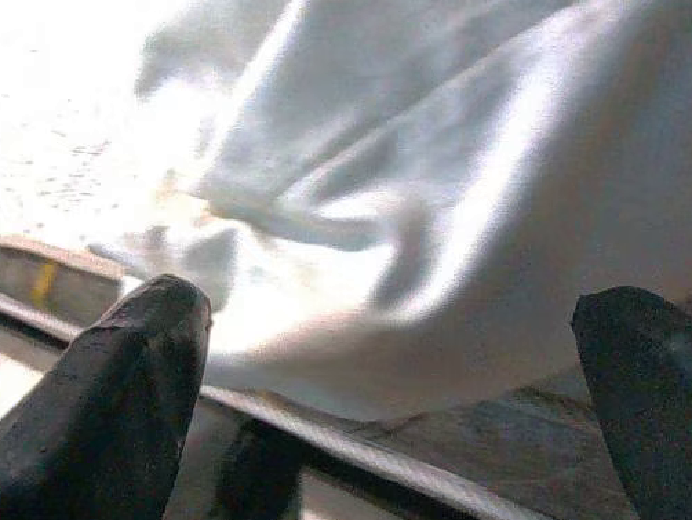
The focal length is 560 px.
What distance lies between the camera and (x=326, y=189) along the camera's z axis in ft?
0.38

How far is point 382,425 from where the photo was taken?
9.51 inches

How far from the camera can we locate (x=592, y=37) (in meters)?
0.09

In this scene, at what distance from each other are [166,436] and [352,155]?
0.195 feet

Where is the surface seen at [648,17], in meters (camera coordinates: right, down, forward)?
(0.045, -0.036, 0.083)

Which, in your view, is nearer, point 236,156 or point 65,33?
point 236,156

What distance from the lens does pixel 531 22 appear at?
8.9 cm

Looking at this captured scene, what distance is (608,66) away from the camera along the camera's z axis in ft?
0.28

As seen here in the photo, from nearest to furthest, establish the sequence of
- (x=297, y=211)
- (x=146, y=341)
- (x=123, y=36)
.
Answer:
(x=146, y=341)
(x=297, y=211)
(x=123, y=36)

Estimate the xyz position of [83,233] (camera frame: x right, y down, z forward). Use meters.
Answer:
(-0.184, -0.018, 0.396)

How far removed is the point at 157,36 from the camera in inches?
5.43

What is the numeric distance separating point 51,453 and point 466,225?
71mm

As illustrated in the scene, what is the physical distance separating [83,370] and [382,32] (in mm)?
70

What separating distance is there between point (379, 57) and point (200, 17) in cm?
5.1

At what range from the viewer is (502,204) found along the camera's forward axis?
0.10 metres

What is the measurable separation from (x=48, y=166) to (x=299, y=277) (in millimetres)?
435

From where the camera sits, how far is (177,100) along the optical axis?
0.493 feet

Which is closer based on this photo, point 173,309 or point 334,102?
point 173,309

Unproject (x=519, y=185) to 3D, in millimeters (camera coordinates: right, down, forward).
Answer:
(29, -12, 94)

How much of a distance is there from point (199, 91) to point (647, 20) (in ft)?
0.33

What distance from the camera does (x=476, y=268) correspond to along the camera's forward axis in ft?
0.32

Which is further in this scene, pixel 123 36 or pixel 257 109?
pixel 123 36

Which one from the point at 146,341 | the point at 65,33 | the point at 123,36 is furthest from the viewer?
the point at 65,33
